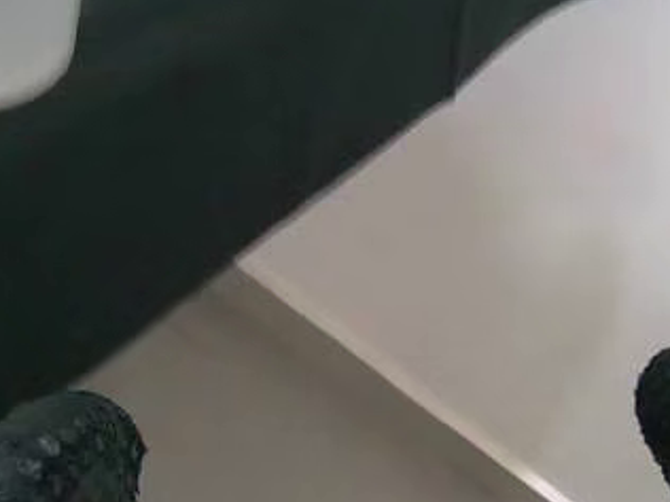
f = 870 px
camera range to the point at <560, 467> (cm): 89.0
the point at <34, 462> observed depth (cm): 7.6
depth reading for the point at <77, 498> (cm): 7.9
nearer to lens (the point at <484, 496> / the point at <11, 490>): point at <11, 490>
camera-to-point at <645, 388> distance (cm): 10.2
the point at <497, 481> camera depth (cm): 91.1
